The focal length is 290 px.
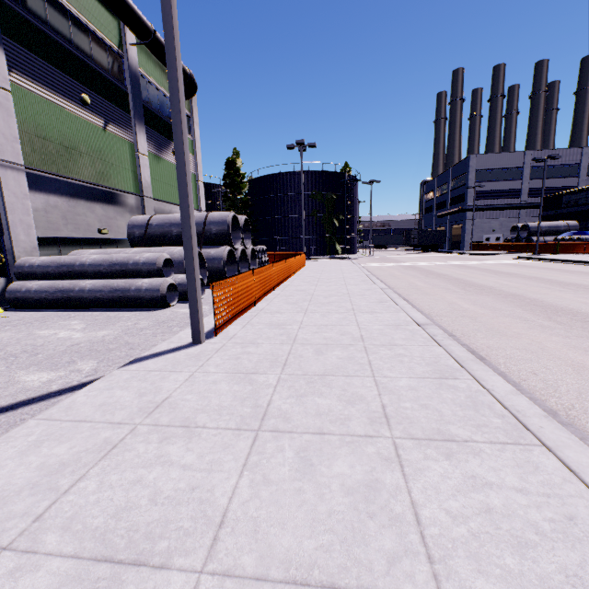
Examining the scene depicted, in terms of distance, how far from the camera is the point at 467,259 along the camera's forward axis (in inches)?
1145

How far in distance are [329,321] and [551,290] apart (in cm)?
1009

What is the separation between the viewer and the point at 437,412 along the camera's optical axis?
9.97ft

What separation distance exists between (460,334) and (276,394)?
187 inches

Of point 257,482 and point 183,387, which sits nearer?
point 257,482

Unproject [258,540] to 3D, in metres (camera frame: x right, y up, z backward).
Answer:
(-0.22, -1.49, -1.78)

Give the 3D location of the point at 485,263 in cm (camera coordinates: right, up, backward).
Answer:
(1566, 253, -2416)

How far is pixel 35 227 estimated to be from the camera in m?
11.6

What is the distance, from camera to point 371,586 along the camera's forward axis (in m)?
1.52

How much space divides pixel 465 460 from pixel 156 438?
270 cm

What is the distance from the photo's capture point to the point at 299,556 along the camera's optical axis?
1683 mm

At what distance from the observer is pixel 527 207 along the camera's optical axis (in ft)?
151

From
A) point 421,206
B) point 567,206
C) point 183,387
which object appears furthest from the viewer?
point 421,206

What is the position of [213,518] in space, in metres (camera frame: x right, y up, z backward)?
(-0.54, -1.47, -1.93)

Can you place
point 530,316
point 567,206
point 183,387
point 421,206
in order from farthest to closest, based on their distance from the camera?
point 421,206
point 567,206
point 530,316
point 183,387

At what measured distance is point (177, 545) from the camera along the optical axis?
1.77m

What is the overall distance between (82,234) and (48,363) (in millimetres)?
11041

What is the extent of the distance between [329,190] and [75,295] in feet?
127

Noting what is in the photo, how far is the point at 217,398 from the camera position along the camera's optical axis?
11.4 feet

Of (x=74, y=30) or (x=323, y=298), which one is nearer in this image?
(x=323, y=298)

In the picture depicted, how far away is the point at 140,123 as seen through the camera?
17625mm

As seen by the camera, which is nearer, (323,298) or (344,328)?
(344,328)

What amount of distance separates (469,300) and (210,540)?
10360mm
